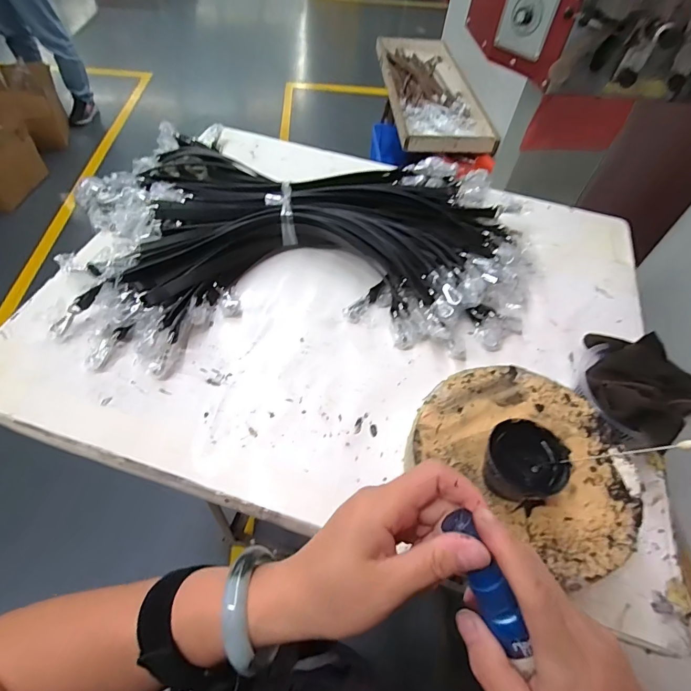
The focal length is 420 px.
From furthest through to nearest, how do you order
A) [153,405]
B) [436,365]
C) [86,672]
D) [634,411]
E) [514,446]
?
[436,365]
[153,405]
[634,411]
[514,446]
[86,672]

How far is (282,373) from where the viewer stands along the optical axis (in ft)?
1.561

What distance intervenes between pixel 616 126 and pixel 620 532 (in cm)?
86.7

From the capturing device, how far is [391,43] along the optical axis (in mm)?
2261

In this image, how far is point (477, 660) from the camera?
216 mm

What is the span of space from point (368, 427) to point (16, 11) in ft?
8.585

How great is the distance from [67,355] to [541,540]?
1.686 feet

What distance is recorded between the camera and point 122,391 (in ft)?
1.472

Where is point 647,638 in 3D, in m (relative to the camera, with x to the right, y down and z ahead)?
(0.251, 0.244, 0.348)

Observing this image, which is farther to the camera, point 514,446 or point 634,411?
point 634,411

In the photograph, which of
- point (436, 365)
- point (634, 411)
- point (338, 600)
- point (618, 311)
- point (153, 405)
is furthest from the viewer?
point (618, 311)

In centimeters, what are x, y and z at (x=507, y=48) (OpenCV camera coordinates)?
(29.3, -53.6, 75.6)

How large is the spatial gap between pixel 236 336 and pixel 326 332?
10.9 cm

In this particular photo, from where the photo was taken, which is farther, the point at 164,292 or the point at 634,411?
the point at 164,292

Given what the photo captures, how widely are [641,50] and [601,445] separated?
2.136 ft

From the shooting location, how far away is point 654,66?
68.8 cm

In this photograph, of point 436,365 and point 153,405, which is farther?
point 436,365

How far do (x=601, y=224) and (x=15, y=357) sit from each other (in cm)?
83.2

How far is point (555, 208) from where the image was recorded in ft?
2.264

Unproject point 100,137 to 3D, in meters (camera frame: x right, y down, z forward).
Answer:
(-1.352, -1.146, 2.305)

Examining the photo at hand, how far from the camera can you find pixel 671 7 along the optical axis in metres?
0.616

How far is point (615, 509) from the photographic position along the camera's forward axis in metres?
0.354

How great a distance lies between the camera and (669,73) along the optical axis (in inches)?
27.11
